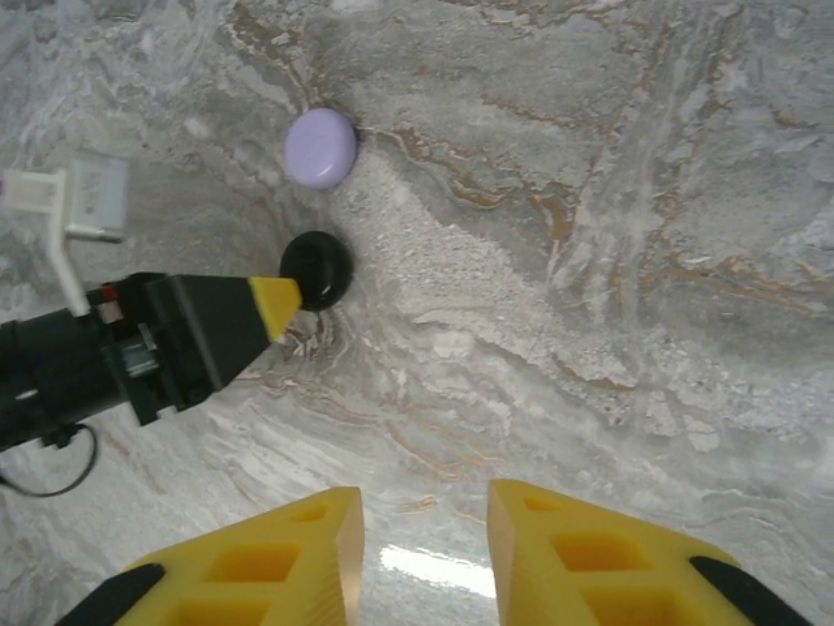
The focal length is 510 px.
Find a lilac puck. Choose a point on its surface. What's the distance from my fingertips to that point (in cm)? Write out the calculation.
Where the fingertips would meet: pixel (424, 506), depth ≈ 9.3 cm
Lilac puck: pixel (319, 150), depth ≈ 30.7 cm
Forward = object depth - fingertip depth = 30.7 - 9.3 = 21.4 cm
Right of the fingertips ≈ -6.1 cm
Down from the fingertips ≈ -13.4 cm
Distance = sqrt(forward^2 + right^2 + down^2) = sqrt(21.4^2 + (-6.1)^2 + (-13.4)^2) = 26.0 cm
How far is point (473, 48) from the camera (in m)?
0.28
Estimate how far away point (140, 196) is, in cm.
42.3
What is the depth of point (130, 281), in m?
0.24
